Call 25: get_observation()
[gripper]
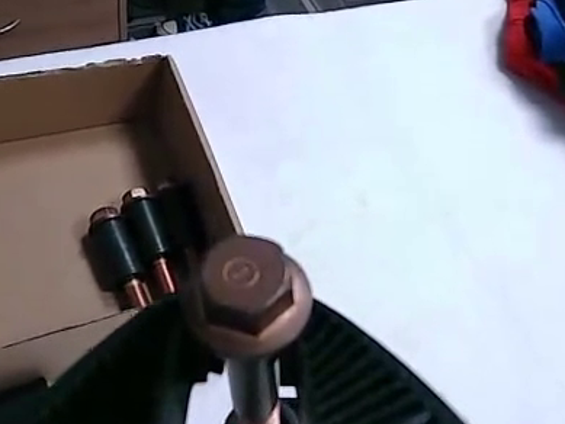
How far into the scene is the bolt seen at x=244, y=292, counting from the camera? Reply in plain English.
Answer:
Roughly 110 mm from the viewpoint.
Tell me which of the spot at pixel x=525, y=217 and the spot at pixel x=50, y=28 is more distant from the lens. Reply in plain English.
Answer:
The spot at pixel x=50, y=28, by depth.
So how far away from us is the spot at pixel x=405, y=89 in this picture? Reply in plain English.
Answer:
470 mm or so.
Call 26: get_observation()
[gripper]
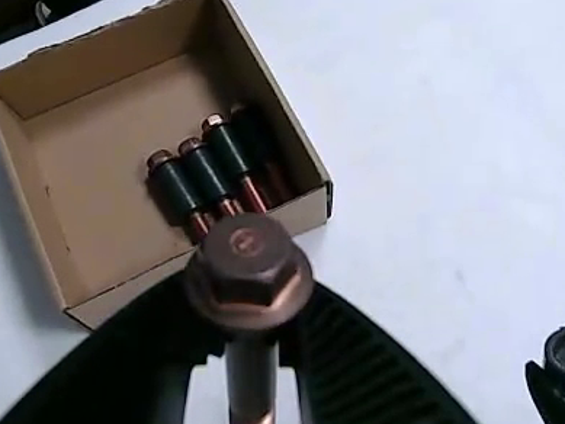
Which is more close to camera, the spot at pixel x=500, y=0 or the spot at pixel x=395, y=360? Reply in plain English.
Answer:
That's the spot at pixel x=395, y=360.
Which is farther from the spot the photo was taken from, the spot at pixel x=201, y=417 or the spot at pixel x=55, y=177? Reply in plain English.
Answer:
It would be the spot at pixel x=55, y=177.
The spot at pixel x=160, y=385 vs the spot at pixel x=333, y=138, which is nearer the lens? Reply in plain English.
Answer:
The spot at pixel x=160, y=385, I think.
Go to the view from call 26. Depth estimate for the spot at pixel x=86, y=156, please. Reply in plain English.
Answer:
Roughly 405 mm.
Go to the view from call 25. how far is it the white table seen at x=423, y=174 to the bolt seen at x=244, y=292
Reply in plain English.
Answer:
roughly 334 mm
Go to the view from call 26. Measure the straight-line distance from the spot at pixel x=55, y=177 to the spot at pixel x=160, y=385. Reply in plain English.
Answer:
It's about 329 mm.
